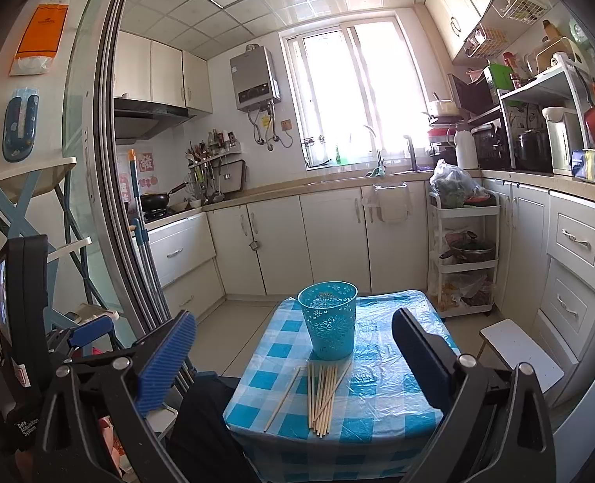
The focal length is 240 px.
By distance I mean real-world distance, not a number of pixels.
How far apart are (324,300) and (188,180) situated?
6.423 ft

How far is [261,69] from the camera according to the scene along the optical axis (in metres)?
1.568

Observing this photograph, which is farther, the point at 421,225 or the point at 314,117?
the point at 314,117

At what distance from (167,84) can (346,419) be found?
2171 mm

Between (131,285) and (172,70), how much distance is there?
6.173ft

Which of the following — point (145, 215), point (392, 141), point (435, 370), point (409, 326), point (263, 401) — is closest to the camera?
point (435, 370)

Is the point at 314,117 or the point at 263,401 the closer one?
the point at 263,401

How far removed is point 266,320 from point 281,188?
101.8cm

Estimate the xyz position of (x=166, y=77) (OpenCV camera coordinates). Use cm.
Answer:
(-102.8, -130.3, 135.8)

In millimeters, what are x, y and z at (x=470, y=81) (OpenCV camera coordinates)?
(1278, -1185, 1118)

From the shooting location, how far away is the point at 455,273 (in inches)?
40.97

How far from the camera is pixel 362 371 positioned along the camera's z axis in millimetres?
456

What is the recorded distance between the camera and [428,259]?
1.269 meters

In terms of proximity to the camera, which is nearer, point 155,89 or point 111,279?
point 111,279

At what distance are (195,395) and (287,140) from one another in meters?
1.862

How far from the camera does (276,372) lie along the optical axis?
50.0cm

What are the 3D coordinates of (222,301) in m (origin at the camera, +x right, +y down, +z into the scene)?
(-0.588, 0.470, 1.794)

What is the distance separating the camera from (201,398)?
1.252ft

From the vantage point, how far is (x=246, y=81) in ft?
5.335

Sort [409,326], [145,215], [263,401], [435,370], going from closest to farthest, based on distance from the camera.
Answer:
[435,370] → [409,326] → [263,401] → [145,215]

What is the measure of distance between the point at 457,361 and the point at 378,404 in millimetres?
397

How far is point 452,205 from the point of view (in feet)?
3.049

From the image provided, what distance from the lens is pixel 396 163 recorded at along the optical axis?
5.471 feet
